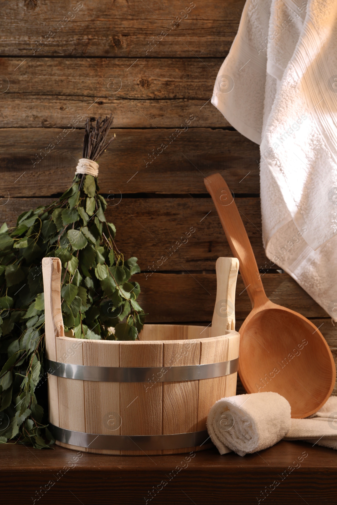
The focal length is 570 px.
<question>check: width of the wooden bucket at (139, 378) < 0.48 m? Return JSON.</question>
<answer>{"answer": true}</answer>
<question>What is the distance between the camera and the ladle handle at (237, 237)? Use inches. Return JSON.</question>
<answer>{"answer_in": 39.3}</answer>
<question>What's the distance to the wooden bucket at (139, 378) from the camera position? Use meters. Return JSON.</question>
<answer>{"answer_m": 0.765}</answer>
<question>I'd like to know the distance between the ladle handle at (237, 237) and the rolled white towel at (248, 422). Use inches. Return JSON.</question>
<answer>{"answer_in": 13.2}</answer>
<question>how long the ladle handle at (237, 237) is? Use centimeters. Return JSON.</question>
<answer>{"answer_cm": 24.1}</answer>
